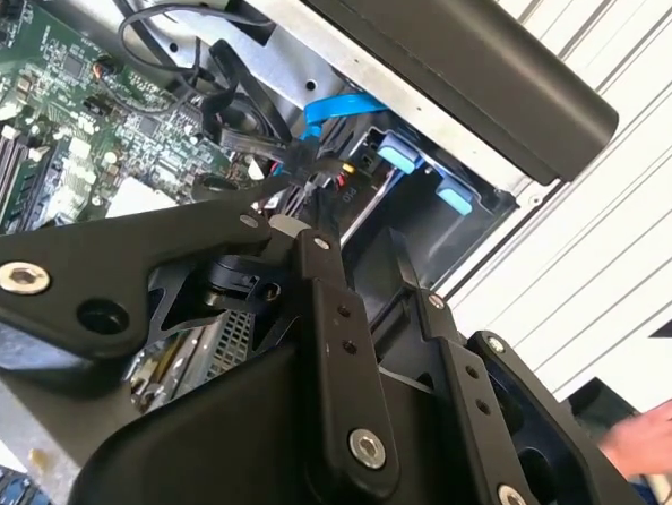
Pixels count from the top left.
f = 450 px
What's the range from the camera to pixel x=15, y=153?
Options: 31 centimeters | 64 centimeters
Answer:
31 centimeters
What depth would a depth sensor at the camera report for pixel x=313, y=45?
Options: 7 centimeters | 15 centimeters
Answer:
15 centimeters
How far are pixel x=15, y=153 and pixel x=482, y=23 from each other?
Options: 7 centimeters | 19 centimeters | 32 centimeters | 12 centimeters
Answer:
32 centimeters
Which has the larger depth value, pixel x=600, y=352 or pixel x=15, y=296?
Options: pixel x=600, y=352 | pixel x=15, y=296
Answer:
pixel x=600, y=352
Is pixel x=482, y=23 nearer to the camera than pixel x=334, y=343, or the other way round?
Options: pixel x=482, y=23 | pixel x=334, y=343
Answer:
pixel x=334, y=343
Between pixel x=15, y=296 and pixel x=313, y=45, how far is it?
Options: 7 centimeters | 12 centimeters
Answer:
12 centimeters
